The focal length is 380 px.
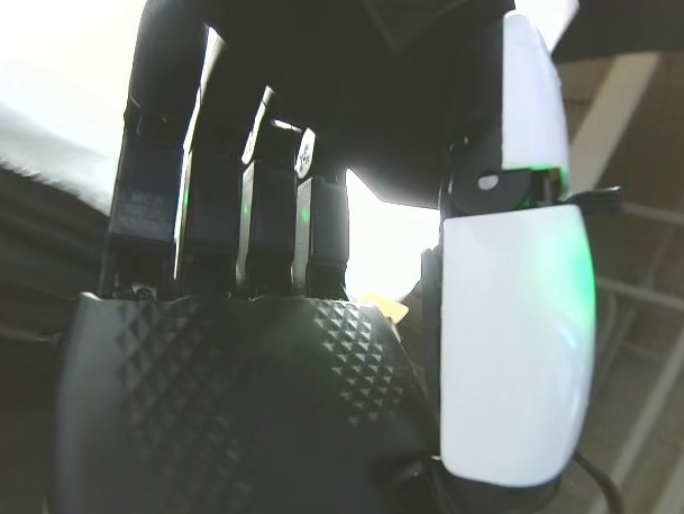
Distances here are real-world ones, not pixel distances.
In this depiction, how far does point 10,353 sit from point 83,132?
296 millimetres

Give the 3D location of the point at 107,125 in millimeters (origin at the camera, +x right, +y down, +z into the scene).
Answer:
(-214, -120, 348)

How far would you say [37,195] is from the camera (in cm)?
34.3

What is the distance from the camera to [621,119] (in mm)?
2002

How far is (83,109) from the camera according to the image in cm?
32.8

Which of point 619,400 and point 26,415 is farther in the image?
point 619,400

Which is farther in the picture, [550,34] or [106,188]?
[550,34]

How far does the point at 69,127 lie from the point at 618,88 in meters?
2.645

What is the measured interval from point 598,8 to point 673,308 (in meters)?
1.630

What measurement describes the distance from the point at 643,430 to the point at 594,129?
1.546 m

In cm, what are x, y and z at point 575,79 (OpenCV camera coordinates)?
(139.2, -105.9, 222.9)

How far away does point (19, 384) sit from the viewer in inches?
17.26

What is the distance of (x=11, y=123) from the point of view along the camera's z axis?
302mm

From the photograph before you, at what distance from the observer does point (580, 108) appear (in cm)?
213.5

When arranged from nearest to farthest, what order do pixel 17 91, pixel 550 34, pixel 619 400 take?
pixel 17 91
pixel 550 34
pixel 619 400

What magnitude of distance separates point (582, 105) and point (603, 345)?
1.369m

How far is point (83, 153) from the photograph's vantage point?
34.9 centimetres

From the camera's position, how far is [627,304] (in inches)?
79.34

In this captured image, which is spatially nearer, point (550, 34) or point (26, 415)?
point (26, 415)

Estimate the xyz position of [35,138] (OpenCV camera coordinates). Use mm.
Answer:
(-259, -100, 318)

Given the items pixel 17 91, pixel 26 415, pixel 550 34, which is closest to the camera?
pixel 17 91

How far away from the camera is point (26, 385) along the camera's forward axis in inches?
17.50

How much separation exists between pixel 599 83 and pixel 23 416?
280.2cm
